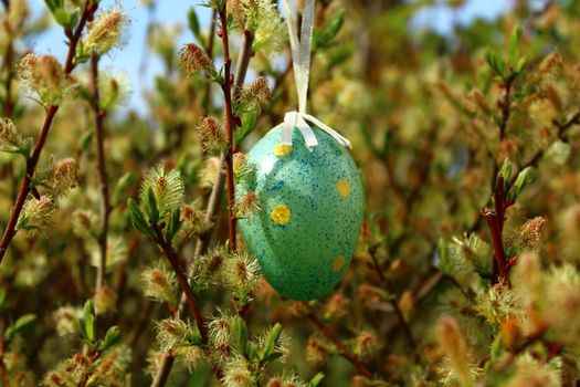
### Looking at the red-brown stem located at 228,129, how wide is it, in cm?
0.2cm

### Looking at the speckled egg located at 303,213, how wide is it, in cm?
4.3cm

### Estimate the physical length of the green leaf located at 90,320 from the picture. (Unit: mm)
15mm

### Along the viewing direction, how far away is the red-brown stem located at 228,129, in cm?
34.8cm

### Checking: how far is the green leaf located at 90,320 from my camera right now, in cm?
35.8cm

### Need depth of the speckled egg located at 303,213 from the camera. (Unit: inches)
13.8in

